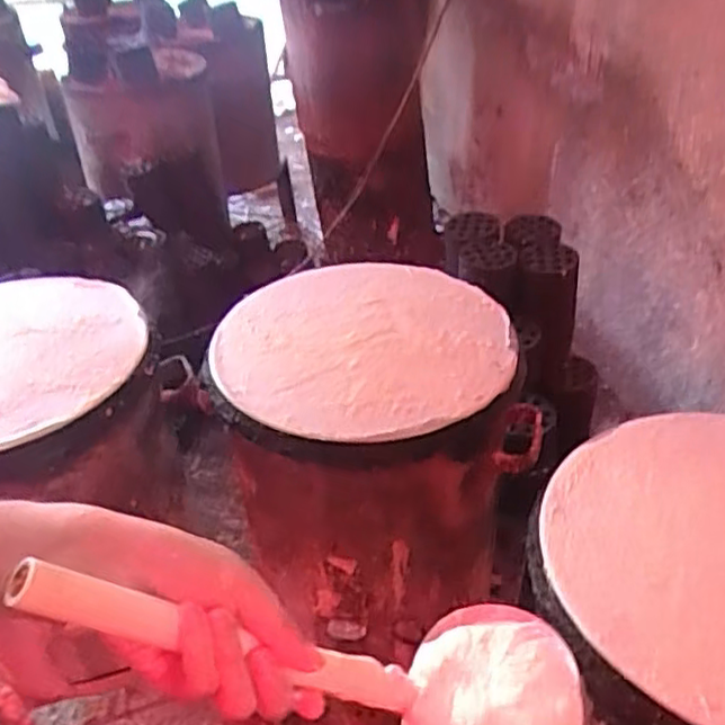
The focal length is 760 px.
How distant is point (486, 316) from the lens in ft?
3.299

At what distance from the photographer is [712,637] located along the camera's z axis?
0.624 metres

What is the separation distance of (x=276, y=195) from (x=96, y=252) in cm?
122.7

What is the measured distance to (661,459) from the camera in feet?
2.654

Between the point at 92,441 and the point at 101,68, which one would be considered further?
the point at 101,68

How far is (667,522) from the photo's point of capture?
0.736 m

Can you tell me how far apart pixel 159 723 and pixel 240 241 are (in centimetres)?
137.4

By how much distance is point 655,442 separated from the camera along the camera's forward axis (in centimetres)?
83.1

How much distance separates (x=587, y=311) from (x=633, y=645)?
163.9 cm

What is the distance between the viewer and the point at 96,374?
950 mm

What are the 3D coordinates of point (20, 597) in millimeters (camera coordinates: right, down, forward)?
(-138, 95, 308)

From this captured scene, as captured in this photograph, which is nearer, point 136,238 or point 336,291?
point 336,291

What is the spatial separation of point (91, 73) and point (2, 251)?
55.8 centimetres

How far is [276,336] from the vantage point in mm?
955

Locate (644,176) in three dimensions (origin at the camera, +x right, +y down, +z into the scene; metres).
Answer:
(0.653, -0.431, 1.762)

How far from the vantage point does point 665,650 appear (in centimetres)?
61.5

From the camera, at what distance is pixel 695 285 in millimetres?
1698

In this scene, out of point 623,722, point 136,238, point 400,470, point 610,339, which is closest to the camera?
point 623,722

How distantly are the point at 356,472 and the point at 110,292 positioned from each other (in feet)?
1.655

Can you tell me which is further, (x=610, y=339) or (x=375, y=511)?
(x=610, y=339)

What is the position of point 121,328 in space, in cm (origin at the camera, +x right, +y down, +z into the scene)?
(-32.6, -4.6, 102.9)

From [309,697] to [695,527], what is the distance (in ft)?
1.561

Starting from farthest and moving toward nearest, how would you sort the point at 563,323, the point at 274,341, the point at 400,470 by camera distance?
the point at 563,323
the point at 274,341
the point at 400,470
